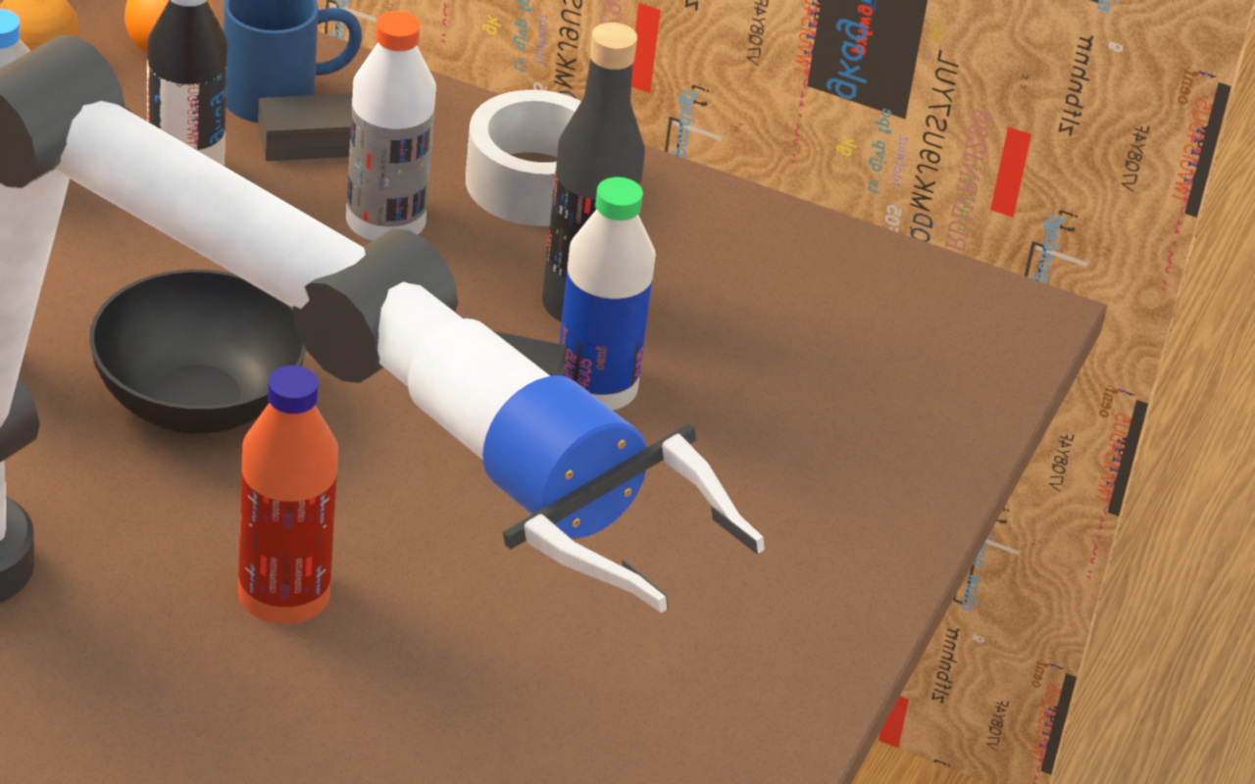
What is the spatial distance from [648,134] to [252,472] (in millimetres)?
906

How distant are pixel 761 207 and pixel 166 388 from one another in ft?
1.601

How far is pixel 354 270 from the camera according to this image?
6.145 feet

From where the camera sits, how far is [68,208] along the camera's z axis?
2.461 m

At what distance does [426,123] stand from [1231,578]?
4.391ft

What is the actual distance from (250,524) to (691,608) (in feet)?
0.969

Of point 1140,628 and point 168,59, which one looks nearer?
point 168,59

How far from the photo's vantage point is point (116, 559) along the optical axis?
86.40 inches

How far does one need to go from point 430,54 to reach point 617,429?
4.146 ft

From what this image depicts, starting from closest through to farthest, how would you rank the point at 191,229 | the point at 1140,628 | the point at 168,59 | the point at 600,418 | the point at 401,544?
1. the point at 600,418
2. the point at 191,229
3. the point at 401,544
4. the point at 168,59
5. the point at 1140,628

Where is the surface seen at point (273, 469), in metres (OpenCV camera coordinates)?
(-0.216, 0.047, 2.083)

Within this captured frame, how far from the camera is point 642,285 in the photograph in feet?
7.509

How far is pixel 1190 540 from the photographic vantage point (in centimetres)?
349.0

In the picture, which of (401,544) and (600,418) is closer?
(600,418)

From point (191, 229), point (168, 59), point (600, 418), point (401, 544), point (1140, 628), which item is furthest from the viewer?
point (1140, 628)

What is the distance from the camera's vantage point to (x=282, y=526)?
211.0 cm

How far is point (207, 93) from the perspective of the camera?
2.422 metres

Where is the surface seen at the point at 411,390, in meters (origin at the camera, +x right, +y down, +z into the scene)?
(-0.116, -0.001, 1.839)

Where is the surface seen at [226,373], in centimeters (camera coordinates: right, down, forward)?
(-27.3, -1.2, 233.5)

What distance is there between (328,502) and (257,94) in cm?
52.2

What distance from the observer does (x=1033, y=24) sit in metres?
2.696

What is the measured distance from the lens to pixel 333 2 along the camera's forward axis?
2983 millimetres

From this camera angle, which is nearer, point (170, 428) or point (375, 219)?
point (170, 428)
